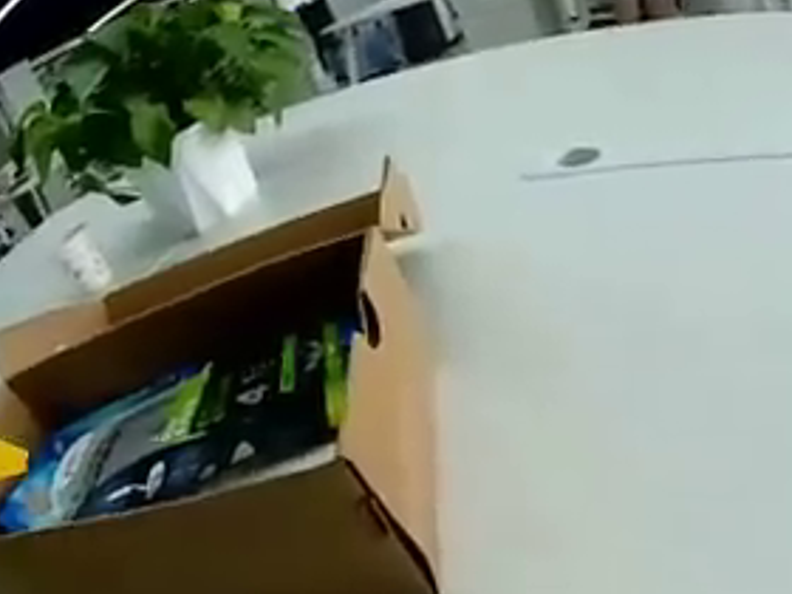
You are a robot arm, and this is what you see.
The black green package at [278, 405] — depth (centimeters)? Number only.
24.7
